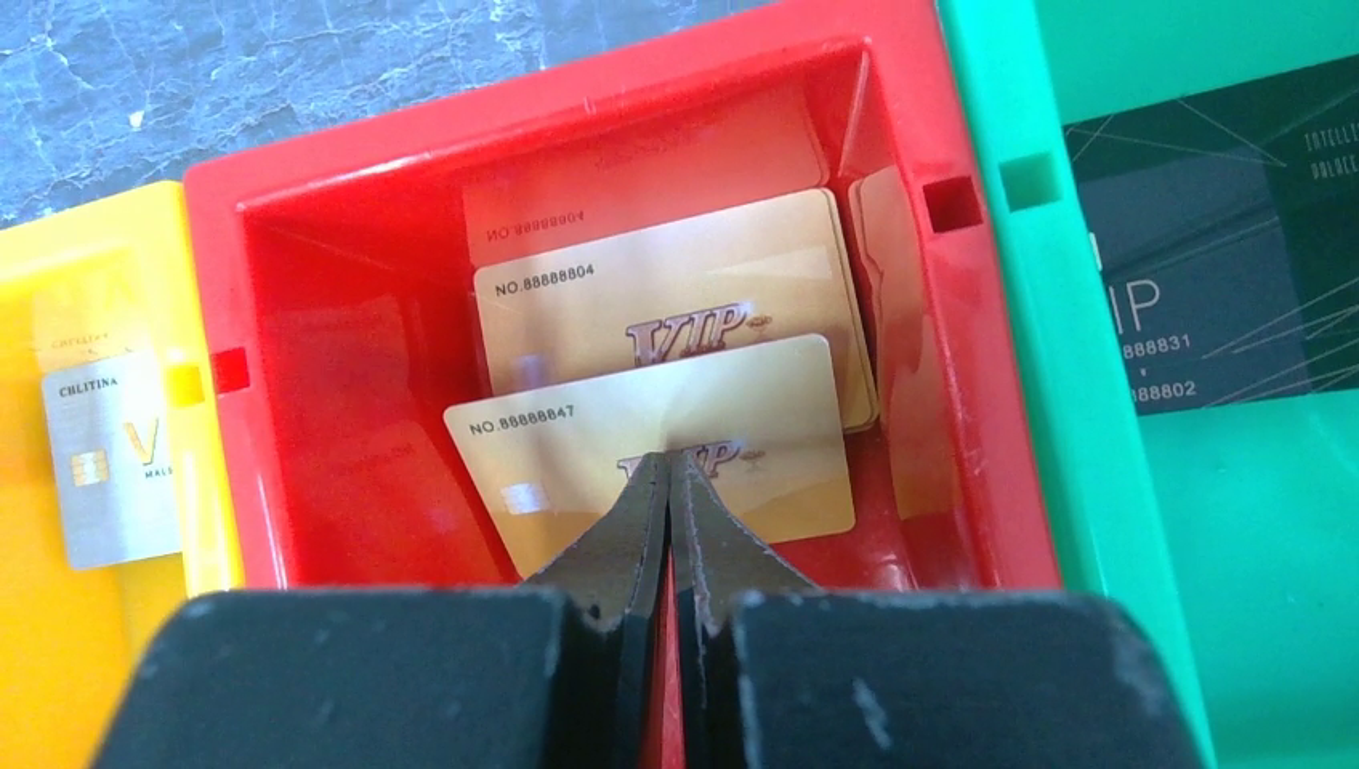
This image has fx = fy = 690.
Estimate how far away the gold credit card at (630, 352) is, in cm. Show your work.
True span ≈ 8.7 cm
Endpoints: (491, 382), (857, 304)
Apparent span = sqrt((857 - 491)^2 + (382 - 304)^2) = 374 px
Distance from the camera = focal length * true span / apparent span = 690 * 8.7 / 374 = 16.1 cm
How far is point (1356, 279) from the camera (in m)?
0.138
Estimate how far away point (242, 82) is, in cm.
20.1
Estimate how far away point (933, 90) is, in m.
0.094
